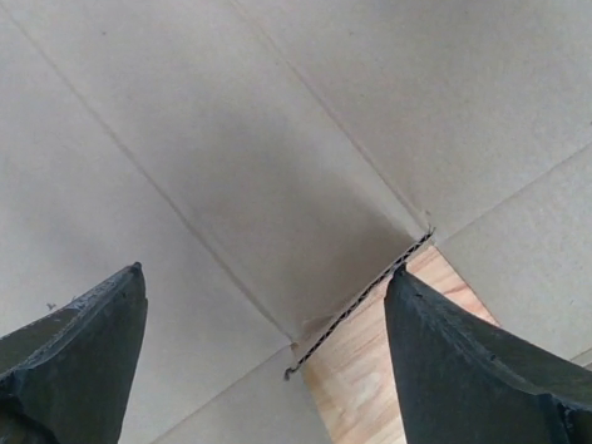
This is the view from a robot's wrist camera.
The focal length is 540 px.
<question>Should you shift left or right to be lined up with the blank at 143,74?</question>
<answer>left</answer>
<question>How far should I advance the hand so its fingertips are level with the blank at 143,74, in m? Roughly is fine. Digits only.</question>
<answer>0.07</answer>
